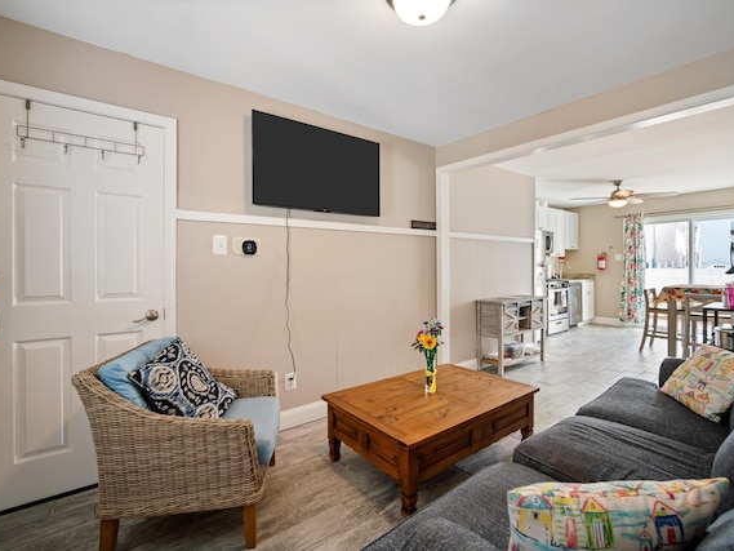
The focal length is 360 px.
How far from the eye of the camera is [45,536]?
66.1 inches

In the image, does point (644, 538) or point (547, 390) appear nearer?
point (644, 538)

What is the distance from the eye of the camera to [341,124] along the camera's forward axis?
3006 mm

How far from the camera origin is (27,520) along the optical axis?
179cm

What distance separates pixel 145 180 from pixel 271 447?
1706mm

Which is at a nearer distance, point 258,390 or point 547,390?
point 258,390

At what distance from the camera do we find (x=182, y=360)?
1880 mm

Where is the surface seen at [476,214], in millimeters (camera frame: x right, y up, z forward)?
(1292, 712, 4189)

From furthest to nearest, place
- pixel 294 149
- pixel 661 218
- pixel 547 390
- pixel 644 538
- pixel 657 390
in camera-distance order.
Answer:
pixel 661 218, pixel 547 390, pixel 294 149, pixel 657 390, pixel 644 538

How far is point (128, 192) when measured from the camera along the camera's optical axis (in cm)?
213

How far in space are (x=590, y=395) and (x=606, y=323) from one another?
470 centimetres

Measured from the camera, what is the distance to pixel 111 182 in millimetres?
2089

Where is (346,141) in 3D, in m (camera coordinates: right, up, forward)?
(-0.17, 1.10, 2.94)

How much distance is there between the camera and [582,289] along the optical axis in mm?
6959

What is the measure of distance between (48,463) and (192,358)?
3.02 feet

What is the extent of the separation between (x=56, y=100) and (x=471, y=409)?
278cm

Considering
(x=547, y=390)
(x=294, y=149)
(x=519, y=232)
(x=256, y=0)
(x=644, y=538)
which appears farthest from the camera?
(x=519, y=232)

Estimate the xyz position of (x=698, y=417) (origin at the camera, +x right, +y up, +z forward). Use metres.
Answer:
(1.62, -0.70, 1.72)

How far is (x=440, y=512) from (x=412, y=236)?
2674mm

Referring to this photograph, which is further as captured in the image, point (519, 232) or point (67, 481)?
point (519, 232)

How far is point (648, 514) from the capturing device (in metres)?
0.68

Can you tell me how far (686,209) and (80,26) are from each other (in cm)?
819

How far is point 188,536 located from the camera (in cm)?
164
